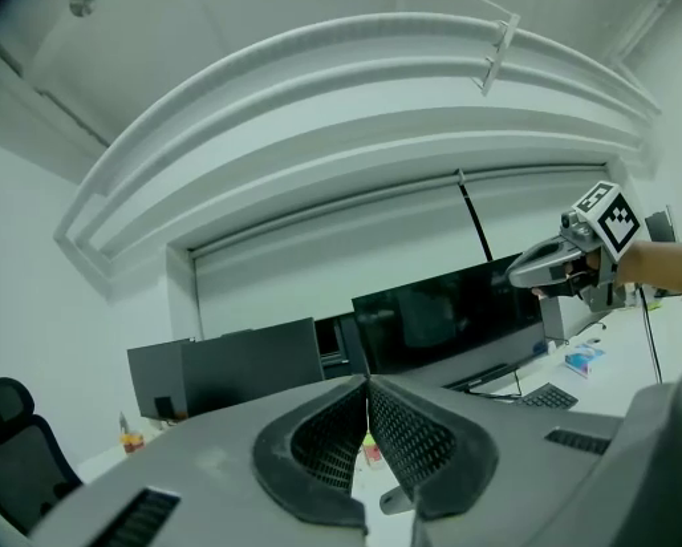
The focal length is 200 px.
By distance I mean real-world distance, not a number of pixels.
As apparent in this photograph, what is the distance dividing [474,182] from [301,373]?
1.272 metres

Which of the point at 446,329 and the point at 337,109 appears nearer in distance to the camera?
the point at 446,329

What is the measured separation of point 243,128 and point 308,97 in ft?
1.243

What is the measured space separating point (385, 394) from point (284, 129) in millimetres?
1071

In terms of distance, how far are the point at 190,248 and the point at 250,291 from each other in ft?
1.734

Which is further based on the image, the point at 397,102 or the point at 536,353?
the point at 397,102

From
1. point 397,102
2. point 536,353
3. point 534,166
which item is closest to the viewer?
point 536,353

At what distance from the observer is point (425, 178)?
0.981 metres

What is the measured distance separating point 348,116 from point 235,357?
1.061 meters

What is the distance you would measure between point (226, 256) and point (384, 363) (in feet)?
3.499

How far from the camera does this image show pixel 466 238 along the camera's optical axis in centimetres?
92.5

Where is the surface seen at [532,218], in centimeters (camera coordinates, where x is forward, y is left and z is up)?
(86.6, -112.7, 34.2)

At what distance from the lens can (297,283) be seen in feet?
3.374

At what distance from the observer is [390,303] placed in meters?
0.546

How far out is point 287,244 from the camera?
1.074 meters

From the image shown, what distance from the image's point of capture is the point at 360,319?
21.72 inches

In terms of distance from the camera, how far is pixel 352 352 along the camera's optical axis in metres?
0.977

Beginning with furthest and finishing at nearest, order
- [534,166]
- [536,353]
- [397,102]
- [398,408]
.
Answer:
[534,166], [397,102], [536,353], [398,408]

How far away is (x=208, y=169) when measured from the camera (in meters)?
0.866

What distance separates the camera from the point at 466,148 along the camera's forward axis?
795mm

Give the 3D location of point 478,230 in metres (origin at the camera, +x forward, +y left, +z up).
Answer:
(0.921, -0.732, 0.239)

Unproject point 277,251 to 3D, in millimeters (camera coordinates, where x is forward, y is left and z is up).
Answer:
(1076, 344, 120)

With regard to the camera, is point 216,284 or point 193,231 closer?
point 193,231
